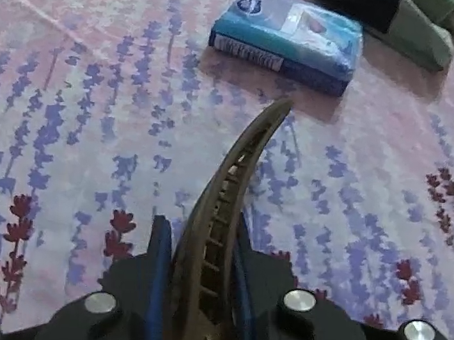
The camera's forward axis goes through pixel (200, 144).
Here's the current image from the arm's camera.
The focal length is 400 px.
Operator: Give me the signed offset of the blue tissue pack from the camera along each of the axes x right, y down, z forward, in m.
Robot: 0.033, -0.053, 0.188
Operator: What would the coordinates of the barcode be in the camera's reference frame (x right, y down, z forward), in m?
Robot: 0.011, -0.045, 0.195
